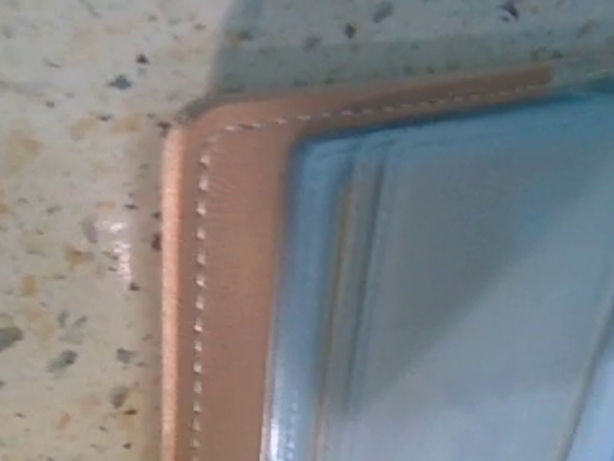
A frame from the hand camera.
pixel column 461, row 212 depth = 4.0 inches
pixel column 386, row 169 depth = 3.6 inches
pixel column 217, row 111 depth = 3.2 inches
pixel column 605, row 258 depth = 4.9 inches
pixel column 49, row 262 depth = 3.1 inches
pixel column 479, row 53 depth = 4.1 inches
